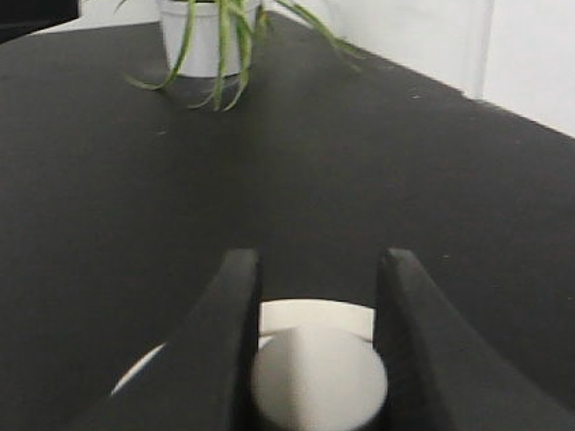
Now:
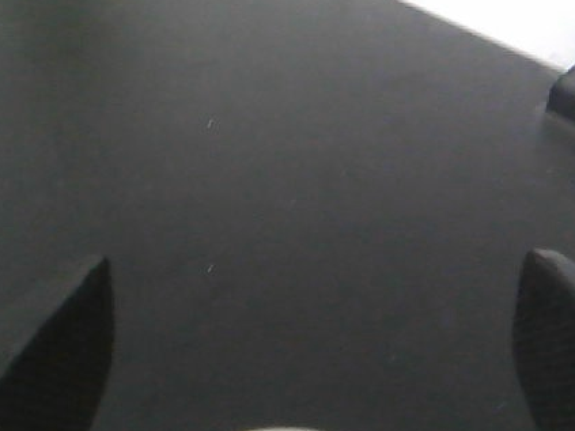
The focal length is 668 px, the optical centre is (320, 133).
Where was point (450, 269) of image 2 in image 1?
out of view
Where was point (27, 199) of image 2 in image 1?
hidden
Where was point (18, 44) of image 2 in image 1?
[261, 186]
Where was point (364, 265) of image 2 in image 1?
out of view
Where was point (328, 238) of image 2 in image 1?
out of view
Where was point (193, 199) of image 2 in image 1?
[469, 325]
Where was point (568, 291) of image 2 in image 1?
on the gripper
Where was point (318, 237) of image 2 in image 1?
out of view
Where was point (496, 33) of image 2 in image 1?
out of view
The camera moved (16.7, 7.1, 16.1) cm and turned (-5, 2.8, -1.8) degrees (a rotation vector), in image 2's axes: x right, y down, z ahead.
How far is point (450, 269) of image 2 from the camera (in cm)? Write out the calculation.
In image 1: out of view, so can't triangulate
Depth ≈ 36.4 cm
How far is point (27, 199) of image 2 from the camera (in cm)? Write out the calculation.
In image 1: hidden, so can't triangulate
Depth ≈ 39.2 cm
